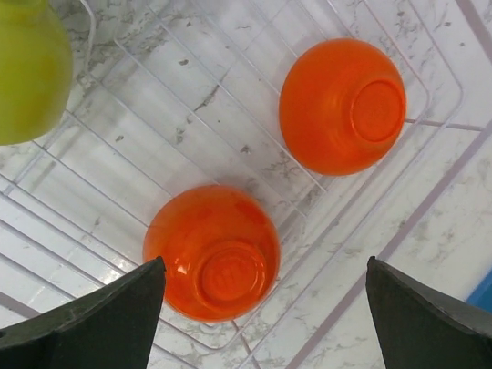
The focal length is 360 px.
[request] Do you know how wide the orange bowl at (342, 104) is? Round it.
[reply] about 10 centimetres
